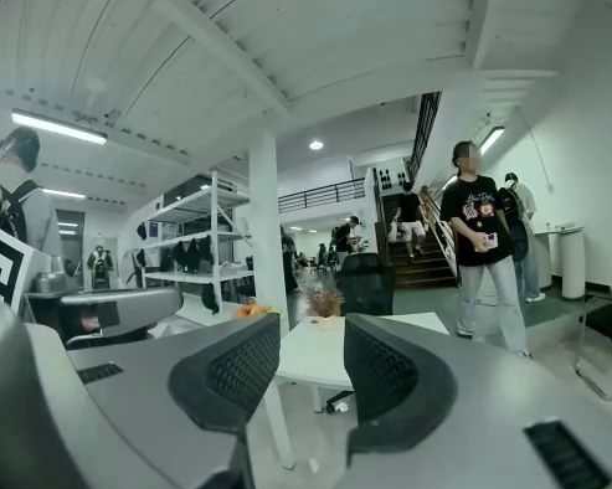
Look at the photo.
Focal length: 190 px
closer to camera: the table at (313, 356) or point (293, 70)? The table at (313, 356) is closest.
Please estimate how far the small potted plant at (324, 302) lies from the table at (313, 356). That's roughly 0.3 m.
How far away from the viewer does point (268, 158) sit? Around 1.9 m.
How far off is point (165, 106) from point (268, 158)? Somewhere around 1.3 m.
Which is nearest the camera out of the small potted plant at (324, 302) and point (447, 148)? The small potted plant at (324, 302) is closer.
